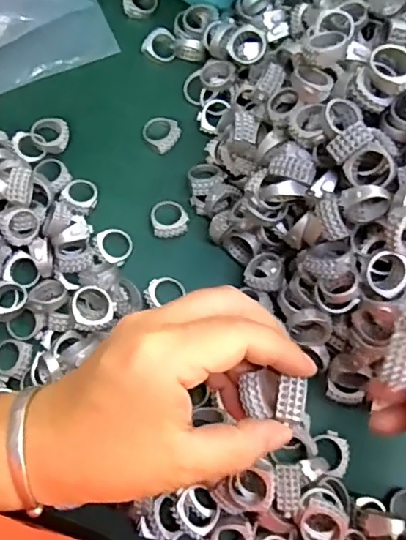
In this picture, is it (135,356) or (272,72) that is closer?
(135,356)

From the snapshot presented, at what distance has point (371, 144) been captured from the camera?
28.5 centimetres

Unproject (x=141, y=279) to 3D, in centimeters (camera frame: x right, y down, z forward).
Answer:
(-3.8, 0.6, 34.3)

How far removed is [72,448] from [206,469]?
5.4cm

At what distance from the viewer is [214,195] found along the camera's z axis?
13.69 inches

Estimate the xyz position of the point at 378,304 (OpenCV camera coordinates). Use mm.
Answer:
(86, 17, 283)

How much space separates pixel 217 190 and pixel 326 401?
0.141 m

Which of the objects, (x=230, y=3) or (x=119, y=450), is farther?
(x=230, y=3)

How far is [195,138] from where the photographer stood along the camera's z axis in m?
0.368

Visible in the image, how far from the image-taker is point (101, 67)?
38.0 cm

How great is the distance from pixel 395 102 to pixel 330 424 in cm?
18.2

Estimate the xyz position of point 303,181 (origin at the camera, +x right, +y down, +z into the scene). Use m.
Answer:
(0.052, -0.047, 0.293)

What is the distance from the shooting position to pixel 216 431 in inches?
9.28

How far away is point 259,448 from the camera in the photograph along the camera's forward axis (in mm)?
241

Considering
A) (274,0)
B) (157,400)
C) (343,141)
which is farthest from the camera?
(274,0)

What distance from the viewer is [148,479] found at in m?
0.225

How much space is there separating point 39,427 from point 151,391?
0.051 meters

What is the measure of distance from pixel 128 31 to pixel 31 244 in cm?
17.2

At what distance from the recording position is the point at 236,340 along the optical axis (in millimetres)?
228

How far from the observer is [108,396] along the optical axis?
0.218m

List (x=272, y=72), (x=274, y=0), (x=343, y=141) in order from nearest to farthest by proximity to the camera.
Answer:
(x=343, y=141), (x=272, y=72), (x=274, y=0)

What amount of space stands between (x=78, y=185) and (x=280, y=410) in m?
0.192
